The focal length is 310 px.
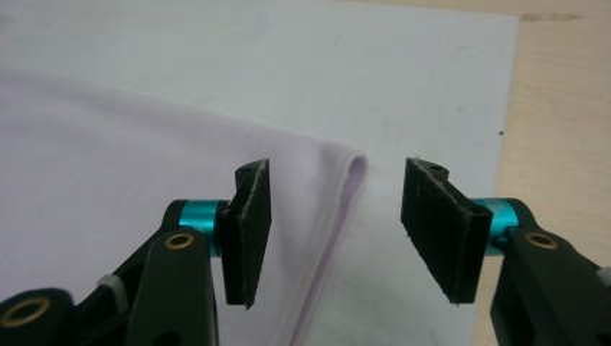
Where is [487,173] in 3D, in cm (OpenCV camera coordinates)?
(9.4, 0.1, 16.1)

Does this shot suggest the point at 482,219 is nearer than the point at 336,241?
Yes

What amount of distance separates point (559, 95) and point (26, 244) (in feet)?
1.074

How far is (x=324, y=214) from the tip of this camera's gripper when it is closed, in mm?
50

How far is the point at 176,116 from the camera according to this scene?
223mm

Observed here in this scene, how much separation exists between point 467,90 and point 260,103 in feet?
0.444

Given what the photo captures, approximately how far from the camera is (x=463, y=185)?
6.27 inches

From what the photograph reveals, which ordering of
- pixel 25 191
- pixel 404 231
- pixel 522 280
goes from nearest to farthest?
1. pixel 522 280
2. pixel 404 231
3. pixel 25 191

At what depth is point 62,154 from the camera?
0.217m

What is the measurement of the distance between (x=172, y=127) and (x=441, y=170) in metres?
0.185

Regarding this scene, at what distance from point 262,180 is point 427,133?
124 millimetres

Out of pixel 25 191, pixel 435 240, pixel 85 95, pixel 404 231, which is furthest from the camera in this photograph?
pixel 85 95

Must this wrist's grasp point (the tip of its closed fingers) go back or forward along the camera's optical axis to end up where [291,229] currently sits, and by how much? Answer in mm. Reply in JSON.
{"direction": "forward", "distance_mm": 46}

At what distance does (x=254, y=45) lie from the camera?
26.1 cm

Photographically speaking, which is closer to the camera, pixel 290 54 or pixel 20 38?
pixel 290 54

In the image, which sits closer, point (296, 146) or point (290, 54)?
point (296, 146)

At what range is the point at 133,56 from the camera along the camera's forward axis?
0.280m

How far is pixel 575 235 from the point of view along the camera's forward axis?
5.58 inches

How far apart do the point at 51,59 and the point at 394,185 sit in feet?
1.124

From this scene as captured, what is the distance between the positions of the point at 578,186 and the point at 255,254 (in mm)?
166

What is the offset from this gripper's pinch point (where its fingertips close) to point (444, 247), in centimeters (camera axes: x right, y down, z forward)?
(2.6, 1.2, -3.5)

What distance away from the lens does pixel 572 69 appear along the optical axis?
204 mm

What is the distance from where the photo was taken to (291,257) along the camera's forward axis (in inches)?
5.90

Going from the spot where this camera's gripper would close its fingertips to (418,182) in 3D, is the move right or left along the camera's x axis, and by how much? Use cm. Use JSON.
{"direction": "right", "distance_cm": 2.5}

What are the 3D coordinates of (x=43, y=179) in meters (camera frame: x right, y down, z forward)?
(-0.172, 0.005, 0.205)

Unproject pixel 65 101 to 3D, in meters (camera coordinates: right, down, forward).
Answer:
(-0.197, -0.058, 0.255)

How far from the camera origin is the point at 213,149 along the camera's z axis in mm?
198
